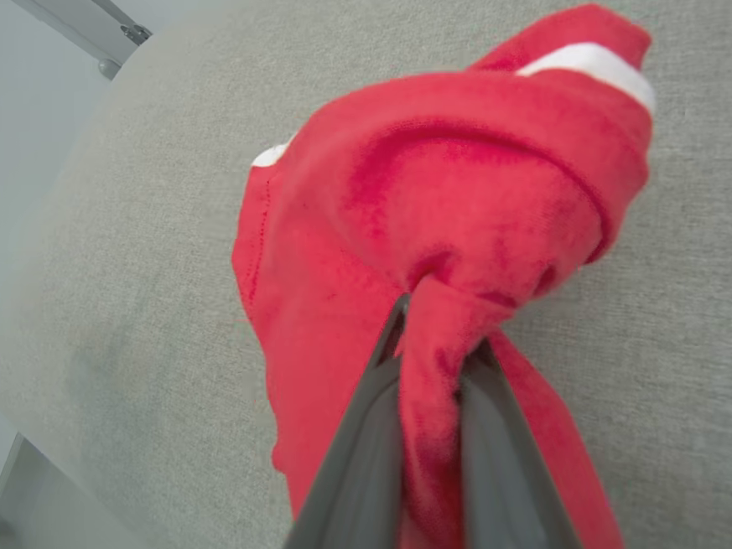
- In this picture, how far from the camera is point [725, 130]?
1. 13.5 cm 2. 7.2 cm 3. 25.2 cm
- 1. 13.5 cm
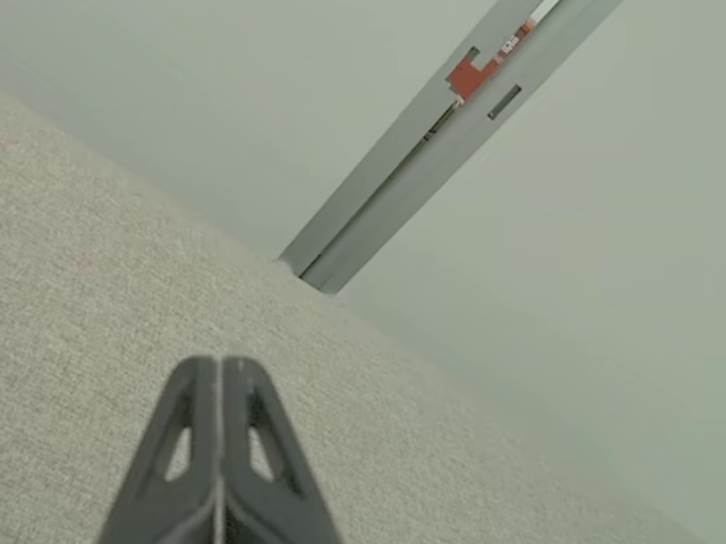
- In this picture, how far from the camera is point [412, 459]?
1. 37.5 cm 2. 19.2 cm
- 1. 37.5 cm
